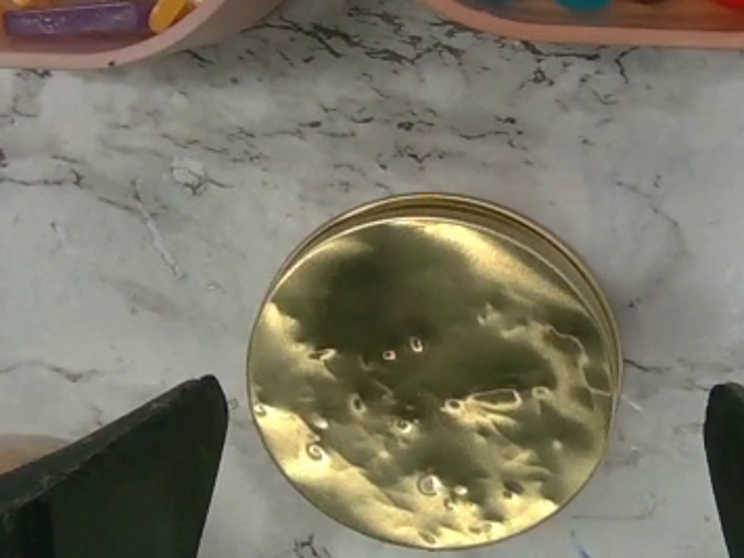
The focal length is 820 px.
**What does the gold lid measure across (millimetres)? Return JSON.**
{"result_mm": 80}

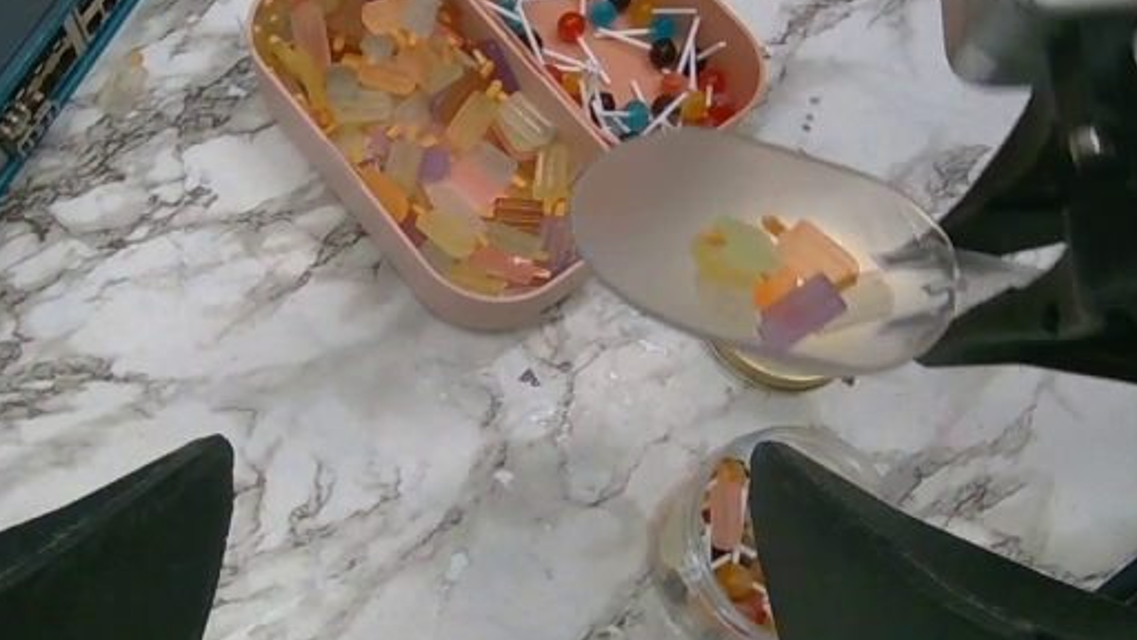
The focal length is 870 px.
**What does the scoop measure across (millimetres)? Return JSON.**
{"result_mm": 56}

